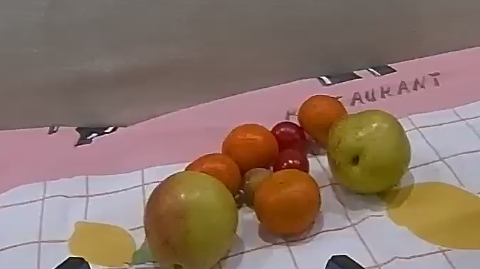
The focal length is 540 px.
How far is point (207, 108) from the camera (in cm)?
52.6
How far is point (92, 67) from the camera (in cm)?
55.3
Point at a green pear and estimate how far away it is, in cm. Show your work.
Location: (369, 150)
Edges: (360, 112), (378, 193)
Size in the image = √((378 − 360)² + (193 − 112)²) = 83 px
True size ≈ 5.9 cm
Depth = focal length × true size ÷ size in the image = 540 × 5.9 ÷ 83 = 38.4 cm
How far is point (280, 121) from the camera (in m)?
0.492
